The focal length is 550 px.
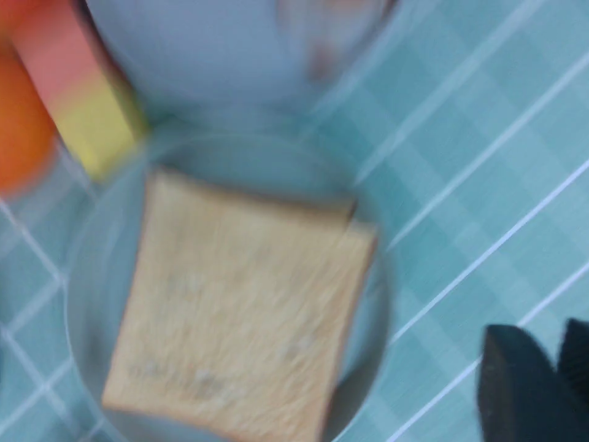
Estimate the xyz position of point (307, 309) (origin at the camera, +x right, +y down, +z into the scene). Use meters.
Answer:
(0.007, 0.047, 0.297)

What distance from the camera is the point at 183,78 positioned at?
354mm

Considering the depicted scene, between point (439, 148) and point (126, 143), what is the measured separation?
0.18 metres

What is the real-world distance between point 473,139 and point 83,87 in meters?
0.23

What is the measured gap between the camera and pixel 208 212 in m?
0.31

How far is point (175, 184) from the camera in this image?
319 millimetres

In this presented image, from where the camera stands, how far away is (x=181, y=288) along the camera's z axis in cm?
30.9

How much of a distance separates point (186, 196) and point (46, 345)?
0.14m

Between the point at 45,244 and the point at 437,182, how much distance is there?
0.816ft

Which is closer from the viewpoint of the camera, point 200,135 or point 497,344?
point 497,344

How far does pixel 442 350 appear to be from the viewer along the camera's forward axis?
1.052ft

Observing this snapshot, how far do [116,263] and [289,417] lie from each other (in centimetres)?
14.4

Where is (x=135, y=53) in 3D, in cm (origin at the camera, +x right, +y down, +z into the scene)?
(-9.9, -10.5, 35.7)

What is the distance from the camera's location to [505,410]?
0.09 meters

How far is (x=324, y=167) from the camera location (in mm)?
342

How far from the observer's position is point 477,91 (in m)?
0.33

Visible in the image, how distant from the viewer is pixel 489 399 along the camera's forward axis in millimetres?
104

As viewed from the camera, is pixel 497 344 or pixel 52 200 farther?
pixel 52 200

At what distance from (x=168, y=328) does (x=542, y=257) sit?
8.58 inches

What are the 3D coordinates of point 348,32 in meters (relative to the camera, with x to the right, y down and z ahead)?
(0.033, -0.113, 0.333)

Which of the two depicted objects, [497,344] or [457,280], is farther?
[457,280]
